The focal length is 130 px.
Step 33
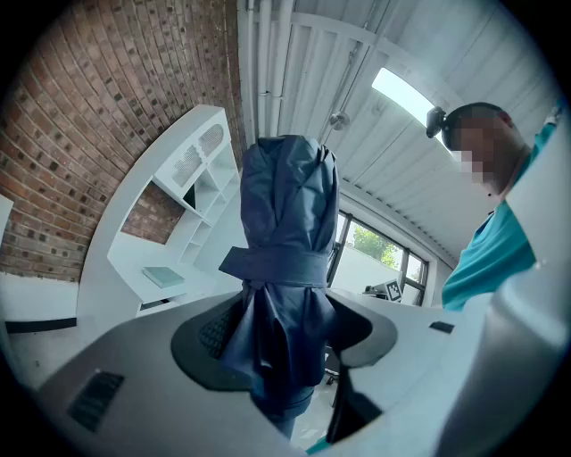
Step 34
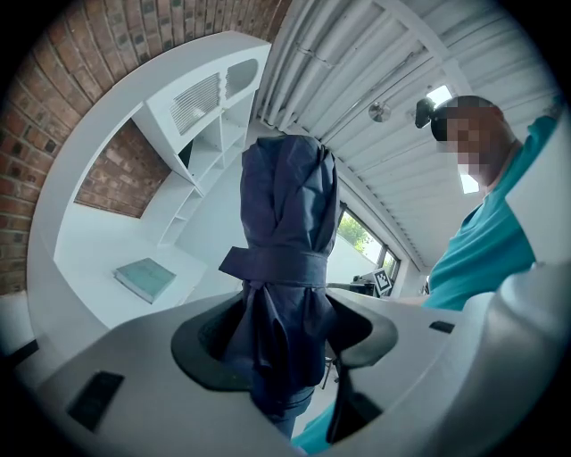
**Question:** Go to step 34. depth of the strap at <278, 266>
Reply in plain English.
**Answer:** I'd say 0.10 meters.

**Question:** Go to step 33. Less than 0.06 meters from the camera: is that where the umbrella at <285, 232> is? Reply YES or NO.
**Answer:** NO

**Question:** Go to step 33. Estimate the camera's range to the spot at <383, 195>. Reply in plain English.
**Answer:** The camera is 2.03 meters from the spot at <383, 195>.

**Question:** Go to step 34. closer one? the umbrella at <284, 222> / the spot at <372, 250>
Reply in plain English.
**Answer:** The nearer one is the umbrella at <284, 222>.

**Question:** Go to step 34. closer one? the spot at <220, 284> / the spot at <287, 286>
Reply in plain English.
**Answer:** Pretty sure it's the spot at <287, 286>.

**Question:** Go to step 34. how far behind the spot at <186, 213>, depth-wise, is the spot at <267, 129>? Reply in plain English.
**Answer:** by 0.69 meters

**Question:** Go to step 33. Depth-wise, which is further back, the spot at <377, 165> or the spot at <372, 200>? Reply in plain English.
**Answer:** The spot at <372, 200> sits farther back.

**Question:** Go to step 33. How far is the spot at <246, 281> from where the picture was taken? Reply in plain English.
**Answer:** It's about 0.10 meters away.

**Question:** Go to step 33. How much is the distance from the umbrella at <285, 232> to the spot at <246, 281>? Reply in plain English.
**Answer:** The distance is about 0.05 meters.

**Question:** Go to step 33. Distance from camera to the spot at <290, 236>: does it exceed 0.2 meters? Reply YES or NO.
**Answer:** NO

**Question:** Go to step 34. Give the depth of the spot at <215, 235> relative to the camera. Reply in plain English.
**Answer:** Looks like 1.40 meters.

